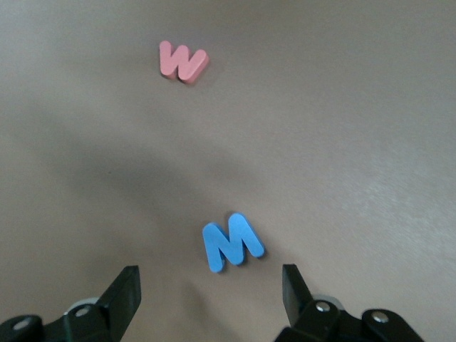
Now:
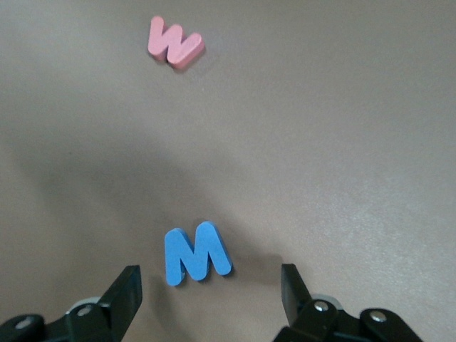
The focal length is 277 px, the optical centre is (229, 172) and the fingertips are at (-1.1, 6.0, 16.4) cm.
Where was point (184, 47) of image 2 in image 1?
[192, 64]
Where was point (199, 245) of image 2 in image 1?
[233, 234]
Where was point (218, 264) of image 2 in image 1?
[252, 248]
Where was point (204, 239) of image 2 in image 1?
[236, 228]
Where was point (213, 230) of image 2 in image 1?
[243, 220]
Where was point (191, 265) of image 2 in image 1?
[228, 252]
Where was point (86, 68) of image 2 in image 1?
[109, 96]
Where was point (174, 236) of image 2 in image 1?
[210, 229]
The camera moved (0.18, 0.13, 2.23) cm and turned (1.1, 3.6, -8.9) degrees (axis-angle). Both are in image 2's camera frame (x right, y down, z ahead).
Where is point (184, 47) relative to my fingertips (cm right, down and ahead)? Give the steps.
Same point in image 1: (192, 64)
Lens distortion: small
With the camera's turn undone = (192, 64) rotated by (-1.1, -3.6, 8.9) degrees = (191, 63)
Shift in y = 63 - 47 = 16 px
Pixels from centre = 63 - 172 = -109 px
Depth = (focal length * move down - pixels from centre * move ahead) / shift = (277 * 0.13 - (-109) * 2.23) / 16 = (36.01 - (-243.07)) / 16 = 279.08 / 16 = 17.4 cm
Right of the camera = (x - centre x) * depth / focal length = (184 - 229) * 17.4 / 277 = -2.8 cm
Down from the camera = (y - centre y) * depth / focal length = (47 - 172) * 17.4 / 277 = -7.9 cm
From the fingertips = (right, down, depth) - fingertips = (-2.8, -7.9, 17.4) - (-1.1, 6.0, 16.4) = (-1.7, -13.9, 1.0) cm
Between the fingers? no
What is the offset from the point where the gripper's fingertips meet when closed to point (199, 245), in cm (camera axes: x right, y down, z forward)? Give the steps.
Same point in image 1: (233, 234)
Lens distortion: small
With the camera's turn undone = (233, 234) rotated by (-1.1, -3.6, 8.9) degrees = (206, 238)
Shift in x = 206 - 199 = 7 px, too small to triangulate
Depth ~ 16.0 cm
Right of the camera = (x - centre x) * depth / focal length = (199 - 229) * 16.0 / 277 = -1.7 cm
Down from the camera = (y - centre y) * depth / focal length = (245 - 172) * 16.0 / 277 = 4.2 cm
From the fingertips = (right, down, depth) - fingertips = (-1.7, 4.2, 16.0) - (-1.1, 6.0, 16.4) = (-0.6, -1.8, -0.4) cm
Between the fingers? maybe
